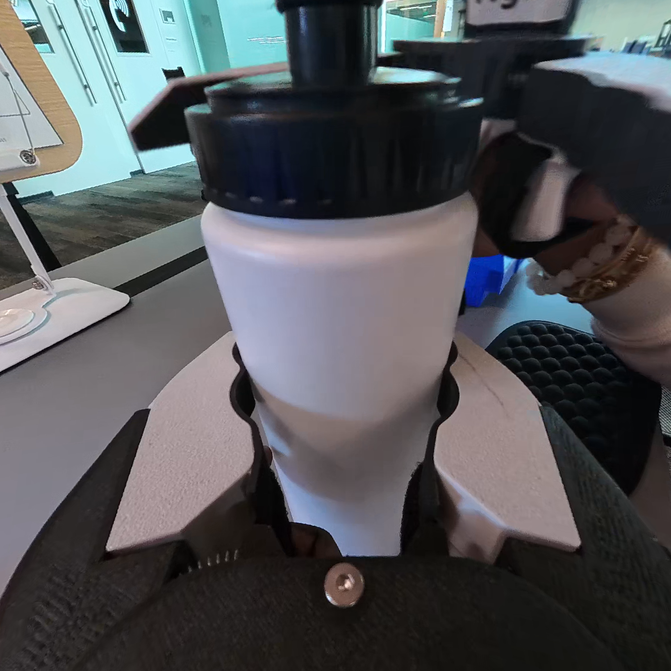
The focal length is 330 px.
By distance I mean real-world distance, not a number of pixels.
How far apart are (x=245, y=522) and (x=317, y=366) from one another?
0.037 metres

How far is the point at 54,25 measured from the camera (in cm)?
359.4

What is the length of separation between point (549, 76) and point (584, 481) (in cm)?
9.9

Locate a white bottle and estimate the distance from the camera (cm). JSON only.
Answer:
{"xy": [337, 304], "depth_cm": 6.9}

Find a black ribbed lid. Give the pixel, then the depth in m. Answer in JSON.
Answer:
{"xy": [333, 155], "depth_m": 0.057}

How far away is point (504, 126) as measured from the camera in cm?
12.7

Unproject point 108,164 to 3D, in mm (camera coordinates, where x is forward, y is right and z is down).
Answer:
(4248, -2732, -2022)

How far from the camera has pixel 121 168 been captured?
4.381 metres

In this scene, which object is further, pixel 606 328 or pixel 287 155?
pixel 606 328

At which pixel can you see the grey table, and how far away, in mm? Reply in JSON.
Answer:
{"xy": [60, 411], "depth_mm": 287}

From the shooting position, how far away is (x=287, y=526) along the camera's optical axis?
5.59 inches

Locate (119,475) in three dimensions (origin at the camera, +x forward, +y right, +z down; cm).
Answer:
(7.0, -4.6, 3.0)

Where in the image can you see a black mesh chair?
(567,381)

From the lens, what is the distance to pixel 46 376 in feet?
1.072

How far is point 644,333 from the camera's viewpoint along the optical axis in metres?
0.194

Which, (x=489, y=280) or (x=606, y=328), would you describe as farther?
(x=489, y=280)

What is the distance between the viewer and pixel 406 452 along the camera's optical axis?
0.106 metres

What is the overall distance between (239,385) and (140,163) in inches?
218.81

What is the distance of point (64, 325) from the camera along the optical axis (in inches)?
15.41

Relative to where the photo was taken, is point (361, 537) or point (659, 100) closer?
point (659, 100)

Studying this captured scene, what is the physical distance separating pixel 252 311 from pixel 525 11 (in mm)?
169
